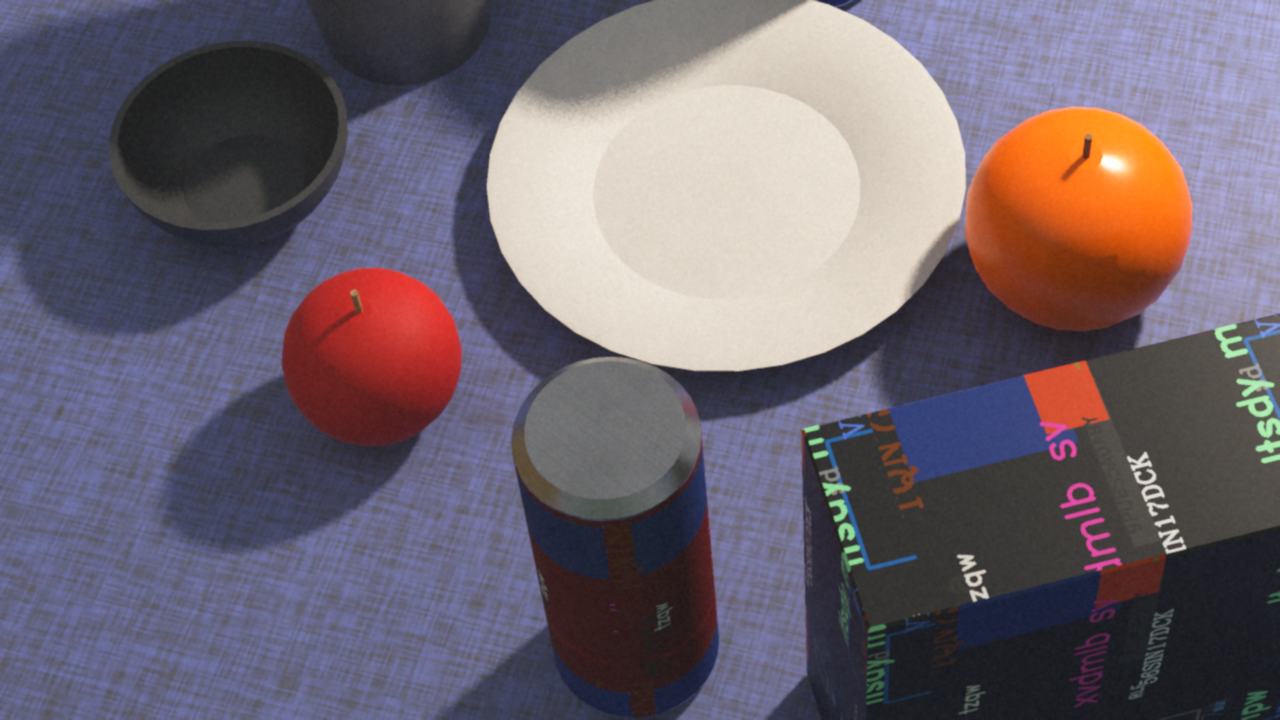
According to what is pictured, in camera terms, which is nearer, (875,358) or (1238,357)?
(1238,357)

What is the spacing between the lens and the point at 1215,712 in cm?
74.8

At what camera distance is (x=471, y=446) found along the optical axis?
2.830 feet

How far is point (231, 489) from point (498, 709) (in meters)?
0.126

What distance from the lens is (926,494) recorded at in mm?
670

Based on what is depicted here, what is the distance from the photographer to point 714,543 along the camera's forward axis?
83.6 centimetres

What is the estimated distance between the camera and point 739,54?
0.937 metres

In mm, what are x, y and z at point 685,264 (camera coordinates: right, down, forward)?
(16, -34, 893)

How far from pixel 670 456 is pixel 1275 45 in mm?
356

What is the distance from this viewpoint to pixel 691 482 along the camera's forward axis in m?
0.705

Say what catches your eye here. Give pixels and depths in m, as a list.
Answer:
- can (620,533): 0.700 m

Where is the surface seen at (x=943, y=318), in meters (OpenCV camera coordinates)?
(0.105, -0.014, 0.878)

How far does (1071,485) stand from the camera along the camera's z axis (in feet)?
2.193

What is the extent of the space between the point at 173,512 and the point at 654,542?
217 millimetres

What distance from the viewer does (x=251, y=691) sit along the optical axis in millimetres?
817

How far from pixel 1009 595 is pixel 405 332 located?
0.834ft

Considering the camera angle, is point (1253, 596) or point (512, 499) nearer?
point (1253, 596)

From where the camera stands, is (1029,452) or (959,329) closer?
(1029,452)
